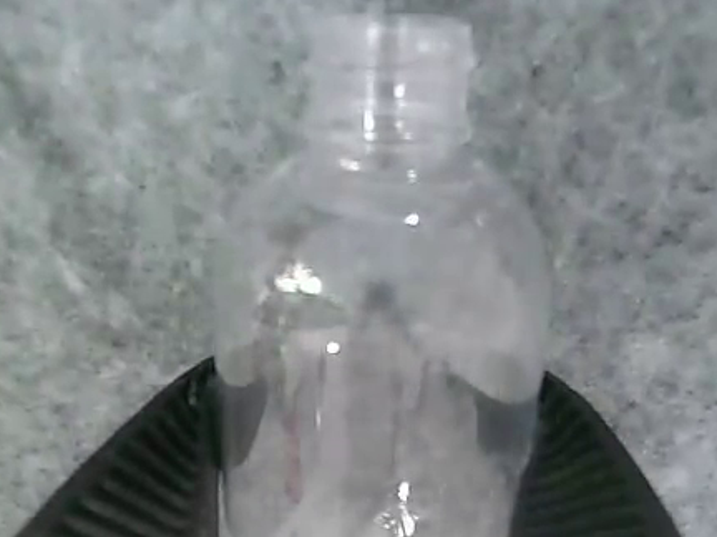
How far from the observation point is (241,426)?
0.374ft

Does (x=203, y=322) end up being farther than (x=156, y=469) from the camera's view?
Yes

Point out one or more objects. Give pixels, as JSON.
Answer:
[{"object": "uncapped clear bottle", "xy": [377, 304]}]

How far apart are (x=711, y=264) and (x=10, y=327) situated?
119mm

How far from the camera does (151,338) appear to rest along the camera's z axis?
12.8cm

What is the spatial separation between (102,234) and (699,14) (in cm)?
10.0

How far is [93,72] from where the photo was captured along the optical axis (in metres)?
0.11

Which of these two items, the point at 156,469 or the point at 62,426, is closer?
the point at 156,469

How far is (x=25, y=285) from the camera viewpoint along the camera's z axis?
0.404 ft

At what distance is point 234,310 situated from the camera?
4.57 inches

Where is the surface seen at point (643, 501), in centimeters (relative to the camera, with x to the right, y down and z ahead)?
(3.6, 2.9, 9.4)

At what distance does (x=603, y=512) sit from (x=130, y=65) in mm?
91

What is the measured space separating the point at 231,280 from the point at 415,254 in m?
0.03

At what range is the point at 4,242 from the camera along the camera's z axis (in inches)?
4.74

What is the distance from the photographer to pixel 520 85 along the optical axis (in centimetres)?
11.7

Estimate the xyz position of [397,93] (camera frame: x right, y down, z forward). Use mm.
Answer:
(6, -25, 107)

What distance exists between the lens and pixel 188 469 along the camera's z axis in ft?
0.33
